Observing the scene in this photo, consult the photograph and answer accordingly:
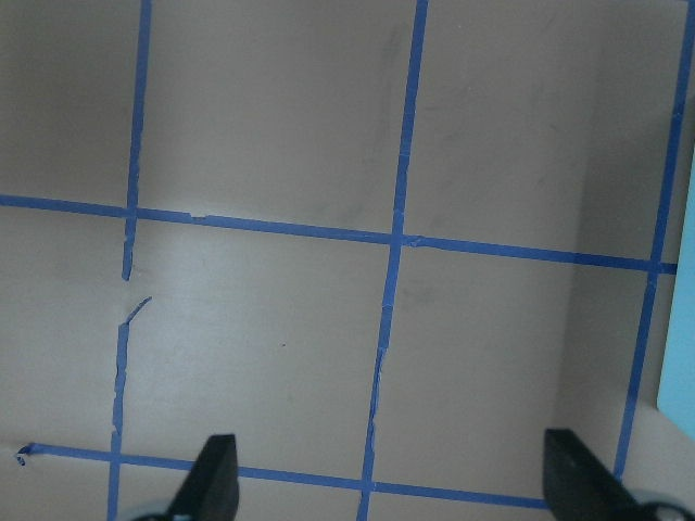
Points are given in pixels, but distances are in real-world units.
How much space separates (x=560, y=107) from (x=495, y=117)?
58 millimetres

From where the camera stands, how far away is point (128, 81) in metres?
0.452

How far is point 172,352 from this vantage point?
0.477m

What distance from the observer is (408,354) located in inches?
18.55

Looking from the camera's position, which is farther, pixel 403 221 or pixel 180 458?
pixel 180 458

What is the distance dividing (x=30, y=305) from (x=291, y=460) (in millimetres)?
290

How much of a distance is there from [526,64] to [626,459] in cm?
38.0

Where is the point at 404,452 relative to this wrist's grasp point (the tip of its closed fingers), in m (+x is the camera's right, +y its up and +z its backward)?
(0.037, -0.127, -0.321)

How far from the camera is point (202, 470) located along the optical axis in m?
0.122

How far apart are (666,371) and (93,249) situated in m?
0.542

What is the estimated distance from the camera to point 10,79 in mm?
455

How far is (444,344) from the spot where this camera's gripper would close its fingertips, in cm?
31.9

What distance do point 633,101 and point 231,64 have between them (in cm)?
35.8

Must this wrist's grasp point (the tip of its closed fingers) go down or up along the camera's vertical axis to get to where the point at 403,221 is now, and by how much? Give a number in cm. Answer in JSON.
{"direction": "up", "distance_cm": 9.2}

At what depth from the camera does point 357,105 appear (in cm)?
44.9

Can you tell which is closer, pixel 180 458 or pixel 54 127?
pixel 54 127

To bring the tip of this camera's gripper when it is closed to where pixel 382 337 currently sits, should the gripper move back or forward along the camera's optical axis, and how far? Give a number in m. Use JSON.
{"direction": "forward", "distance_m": 0.311}

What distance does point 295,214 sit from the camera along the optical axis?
46.0 centimetres

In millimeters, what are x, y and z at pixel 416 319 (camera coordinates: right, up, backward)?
(58, -58, -468)

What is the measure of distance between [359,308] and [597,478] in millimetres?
355

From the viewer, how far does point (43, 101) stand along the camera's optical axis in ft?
1.495

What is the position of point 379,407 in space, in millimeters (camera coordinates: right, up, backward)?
(24, -143, -477)

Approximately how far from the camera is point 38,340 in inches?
18.87

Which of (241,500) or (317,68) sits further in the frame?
(241,500)

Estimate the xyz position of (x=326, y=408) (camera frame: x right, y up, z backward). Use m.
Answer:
(-0.027, -0.145, -0.479)
